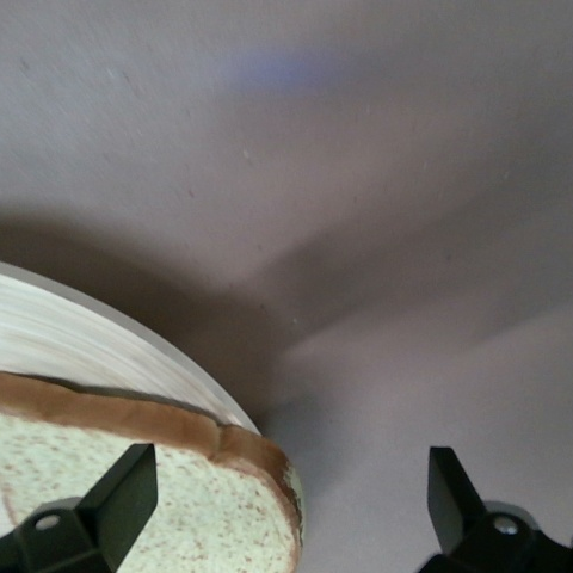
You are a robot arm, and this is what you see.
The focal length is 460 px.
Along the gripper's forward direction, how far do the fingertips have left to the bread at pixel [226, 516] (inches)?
The bread at pixel [226, 516] is 1 in ahead.

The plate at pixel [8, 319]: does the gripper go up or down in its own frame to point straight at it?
To aim directly at the plate at pixel [8, 319], the end effector must shift, in its own frame, up.

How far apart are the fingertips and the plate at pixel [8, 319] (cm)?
It's 12 cm.

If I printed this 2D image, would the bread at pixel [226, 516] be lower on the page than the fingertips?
Yes.

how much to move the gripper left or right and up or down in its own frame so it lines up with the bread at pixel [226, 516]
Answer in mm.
The gripper should go 30 mm to the left and 37 mm down.

